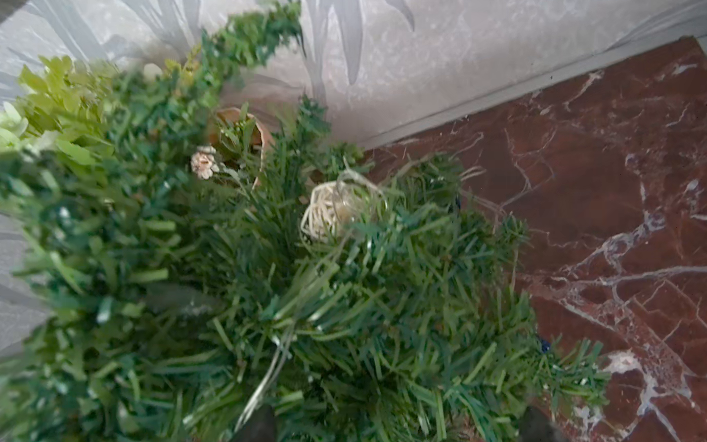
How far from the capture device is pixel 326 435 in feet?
0.415

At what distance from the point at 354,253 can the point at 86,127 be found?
310 millimetres

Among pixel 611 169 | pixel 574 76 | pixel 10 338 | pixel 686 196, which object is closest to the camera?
pixel 686 196

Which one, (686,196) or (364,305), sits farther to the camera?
(686,196)

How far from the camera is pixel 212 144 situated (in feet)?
1.424

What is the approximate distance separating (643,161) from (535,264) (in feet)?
0.528

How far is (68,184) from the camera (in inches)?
4.26

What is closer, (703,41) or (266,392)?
(266,392)

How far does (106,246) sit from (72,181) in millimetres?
20

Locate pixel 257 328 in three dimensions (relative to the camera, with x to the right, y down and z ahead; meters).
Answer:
(-0.036, 0.039, 0.140)

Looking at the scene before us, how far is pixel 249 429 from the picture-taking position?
8.6cm

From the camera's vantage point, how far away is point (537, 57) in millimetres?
451

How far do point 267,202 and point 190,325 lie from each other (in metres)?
0.059

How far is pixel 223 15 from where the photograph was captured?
0.429 meters

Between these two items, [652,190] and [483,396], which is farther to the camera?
[652,190]

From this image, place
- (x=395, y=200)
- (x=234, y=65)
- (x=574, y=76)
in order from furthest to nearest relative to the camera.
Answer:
(x=574, y=76), (x=395, y=200), (x=234, y=65)

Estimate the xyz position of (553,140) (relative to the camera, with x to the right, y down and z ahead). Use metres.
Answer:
(0.255, -0.095, 0.410)

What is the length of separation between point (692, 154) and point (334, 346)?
42.9 centimetres

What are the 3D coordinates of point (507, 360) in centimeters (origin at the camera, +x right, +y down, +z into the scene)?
(7.3, 6.1, 15.3)

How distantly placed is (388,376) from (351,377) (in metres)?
0.018

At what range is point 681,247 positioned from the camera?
305 mm

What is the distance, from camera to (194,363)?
129mm

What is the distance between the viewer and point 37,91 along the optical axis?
32.9cm
